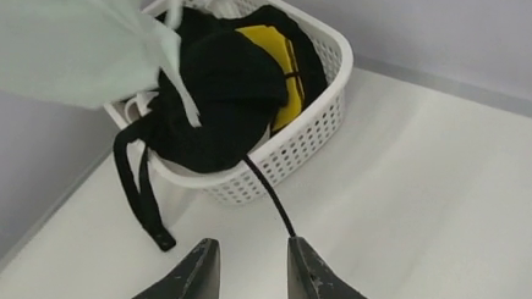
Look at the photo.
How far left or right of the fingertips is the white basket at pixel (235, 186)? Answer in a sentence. Laterally, the white basket at pixel (235, 186) lies away from the gripper tips by 2.4 cm left.
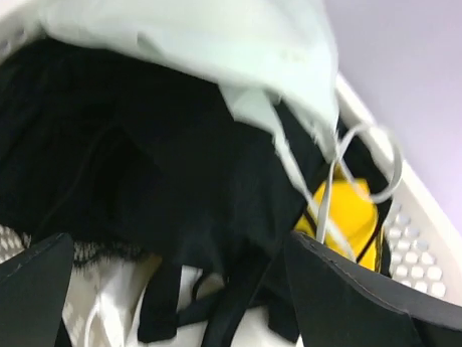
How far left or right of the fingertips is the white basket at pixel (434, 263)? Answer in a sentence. Laterally, the white basket at pixel (434, 263) lies away from the gripper tips by 18.2 cm right.
